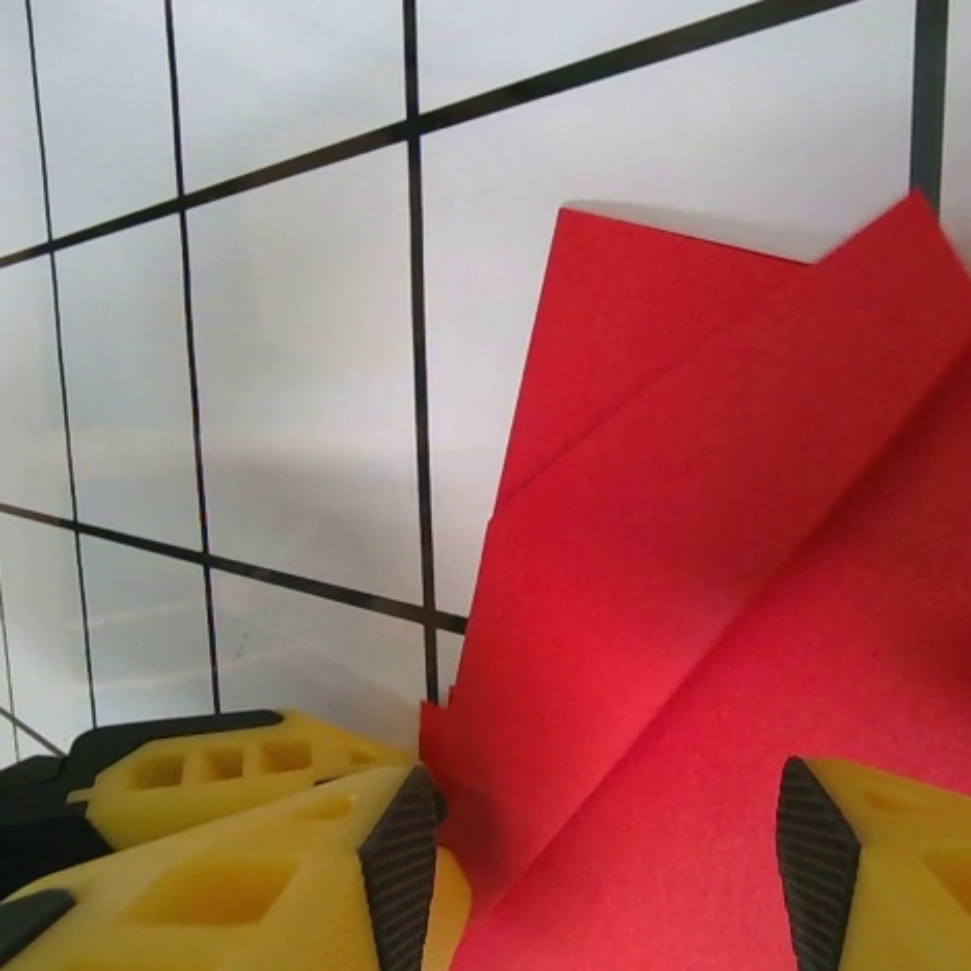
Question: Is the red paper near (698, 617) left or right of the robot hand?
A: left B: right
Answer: B

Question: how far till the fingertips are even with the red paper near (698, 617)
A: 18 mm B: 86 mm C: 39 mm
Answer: C

